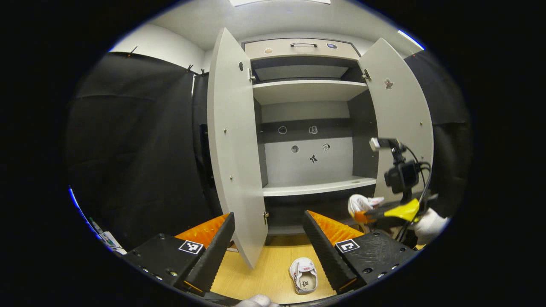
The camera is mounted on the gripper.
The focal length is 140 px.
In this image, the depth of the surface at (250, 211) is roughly 31.9 centimetres.
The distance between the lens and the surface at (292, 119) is 68.1 centimetres.
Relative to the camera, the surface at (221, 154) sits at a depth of 21.6 centimetres.
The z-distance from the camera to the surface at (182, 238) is 7.2 centimetres.
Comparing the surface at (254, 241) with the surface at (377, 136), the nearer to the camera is the surface at (254, 241).
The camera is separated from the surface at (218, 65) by 19.0 centimetres.
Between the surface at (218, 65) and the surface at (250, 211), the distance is 38.1 centimetres.
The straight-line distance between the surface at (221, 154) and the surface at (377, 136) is 52.8 centimetres.
